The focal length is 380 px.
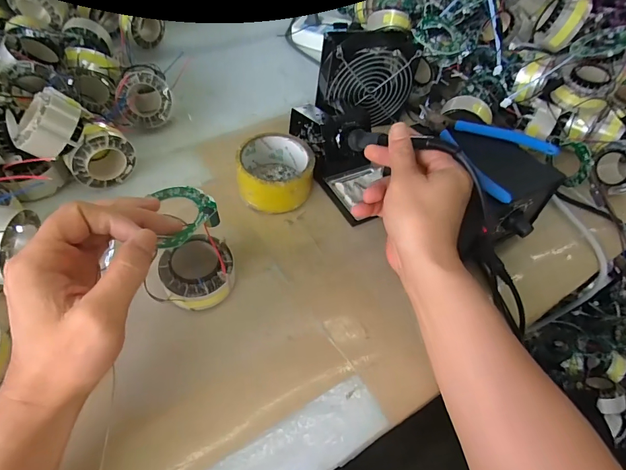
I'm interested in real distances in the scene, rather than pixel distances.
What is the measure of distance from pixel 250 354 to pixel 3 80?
38.4 centimetres

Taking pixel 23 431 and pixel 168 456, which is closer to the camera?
pixel 23 431

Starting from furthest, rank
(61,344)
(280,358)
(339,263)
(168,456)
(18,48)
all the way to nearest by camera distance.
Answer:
1. (18,48)
2. (339,263)
3. (280,358)
4. (168,456)
5. (61,344)

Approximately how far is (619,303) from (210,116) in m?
0.921

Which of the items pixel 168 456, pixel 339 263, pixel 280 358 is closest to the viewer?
pixel 168 456

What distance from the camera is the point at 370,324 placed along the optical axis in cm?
36.0

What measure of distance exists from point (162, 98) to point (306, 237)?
0.261m

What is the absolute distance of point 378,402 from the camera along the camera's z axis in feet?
1.066

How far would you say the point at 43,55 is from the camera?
46.3cm

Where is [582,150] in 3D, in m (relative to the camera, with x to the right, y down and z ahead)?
(0.325, -0.102, 0.462)

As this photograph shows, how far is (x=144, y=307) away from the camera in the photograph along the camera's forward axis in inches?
12.96

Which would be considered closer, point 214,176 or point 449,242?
point 449,242

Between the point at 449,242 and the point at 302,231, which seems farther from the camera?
the point at 302,231

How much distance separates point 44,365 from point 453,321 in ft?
0.892

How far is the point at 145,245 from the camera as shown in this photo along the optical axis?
248mm

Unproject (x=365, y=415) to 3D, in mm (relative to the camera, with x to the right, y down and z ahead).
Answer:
(43, 149, 316)

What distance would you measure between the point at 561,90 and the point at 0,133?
2.091 ft

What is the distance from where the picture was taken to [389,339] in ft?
1.146

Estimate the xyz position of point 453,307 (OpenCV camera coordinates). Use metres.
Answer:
(0.108, 0.056, 0.294)

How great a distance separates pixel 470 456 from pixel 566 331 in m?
0.566

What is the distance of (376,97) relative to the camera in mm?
507

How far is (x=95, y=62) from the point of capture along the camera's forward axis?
49.8 centimetres

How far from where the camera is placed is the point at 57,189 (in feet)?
1.389
